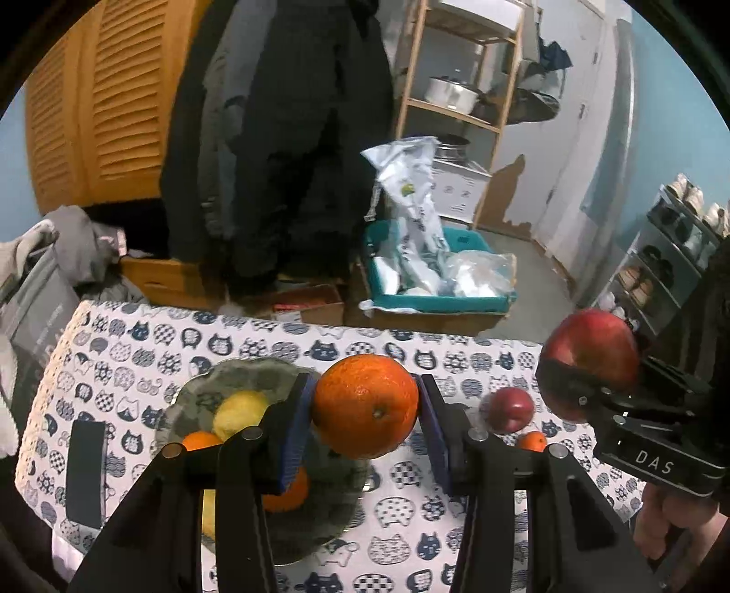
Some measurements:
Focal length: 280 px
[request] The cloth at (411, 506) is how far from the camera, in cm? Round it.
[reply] about 24 centimeters
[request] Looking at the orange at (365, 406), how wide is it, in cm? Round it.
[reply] about 4 centimeters
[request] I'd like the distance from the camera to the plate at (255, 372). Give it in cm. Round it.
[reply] about 35 centimeters
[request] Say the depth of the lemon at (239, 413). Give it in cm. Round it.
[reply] about 26 centimeters
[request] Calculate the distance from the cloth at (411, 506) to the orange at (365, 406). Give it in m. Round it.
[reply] about 0.24 meters
